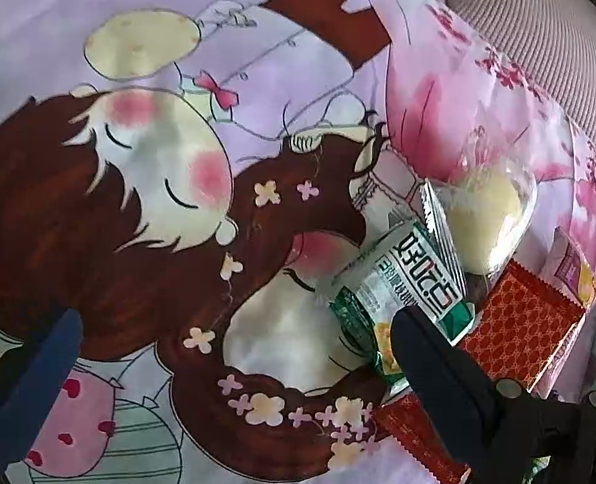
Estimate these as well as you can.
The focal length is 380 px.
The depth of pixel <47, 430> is 12.6 cm.
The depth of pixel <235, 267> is 17.4 cm.
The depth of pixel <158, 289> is 16.0 cm.
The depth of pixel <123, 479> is 13.2 cm.
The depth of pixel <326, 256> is 18.8 cm.
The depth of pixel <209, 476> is 14.4 cm.
